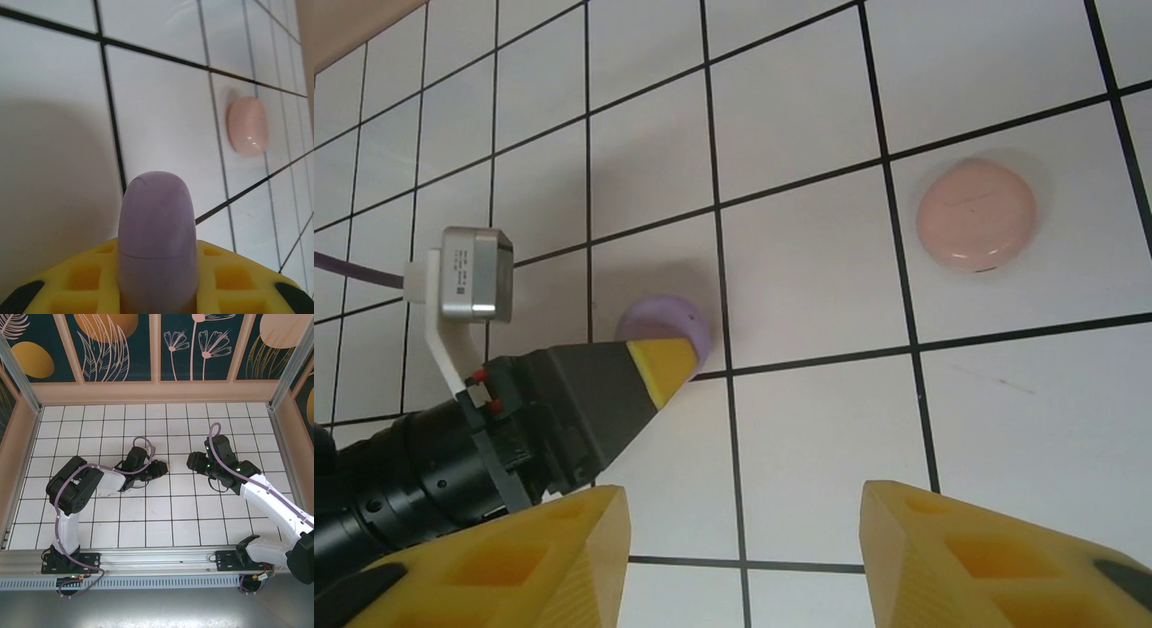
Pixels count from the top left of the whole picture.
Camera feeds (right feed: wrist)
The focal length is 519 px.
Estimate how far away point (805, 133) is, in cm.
29.2
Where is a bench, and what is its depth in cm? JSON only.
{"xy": [825, 444], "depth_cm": 25.9}
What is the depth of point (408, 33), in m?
0.509
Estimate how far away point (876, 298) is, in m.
0.259
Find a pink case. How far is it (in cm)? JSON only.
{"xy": [976, 212], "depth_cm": 22.7}
